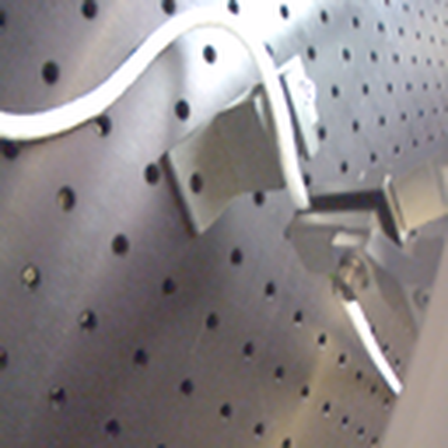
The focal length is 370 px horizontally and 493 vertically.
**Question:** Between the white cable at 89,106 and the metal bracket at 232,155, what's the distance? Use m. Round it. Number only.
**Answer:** 0.06

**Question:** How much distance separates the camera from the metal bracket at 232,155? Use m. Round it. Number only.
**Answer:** 0.16

